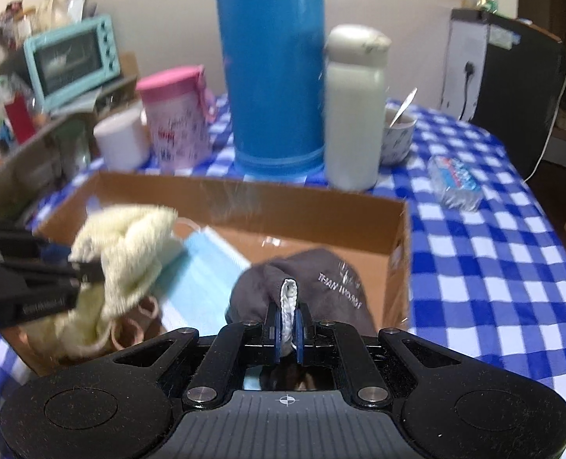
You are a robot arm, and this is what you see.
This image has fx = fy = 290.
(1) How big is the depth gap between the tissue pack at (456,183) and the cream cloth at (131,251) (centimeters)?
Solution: ~10.9 centimetres.
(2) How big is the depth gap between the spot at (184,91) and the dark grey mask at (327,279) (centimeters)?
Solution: ~18.0 centimetres.
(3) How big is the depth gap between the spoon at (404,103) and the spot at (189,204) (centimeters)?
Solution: ~8.6 centimetres.
